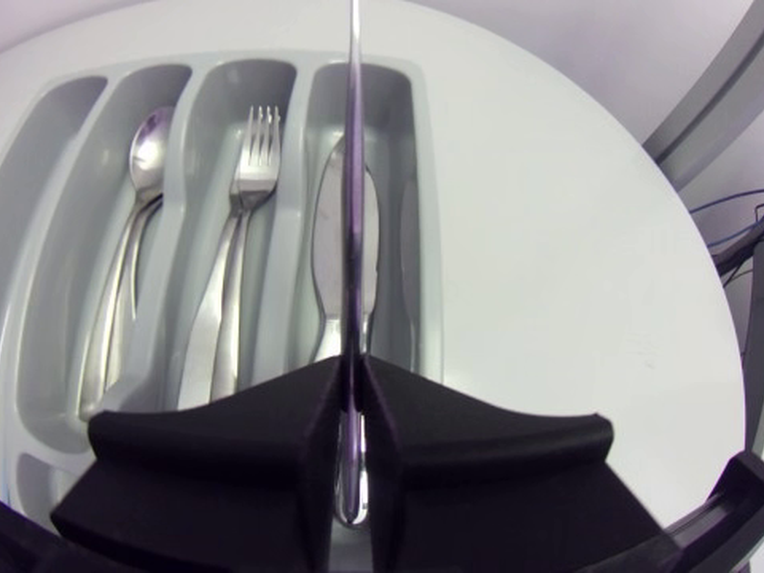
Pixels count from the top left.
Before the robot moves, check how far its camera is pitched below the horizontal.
About 68 degrees.
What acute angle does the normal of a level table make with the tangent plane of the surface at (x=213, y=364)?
About 83 degrees.
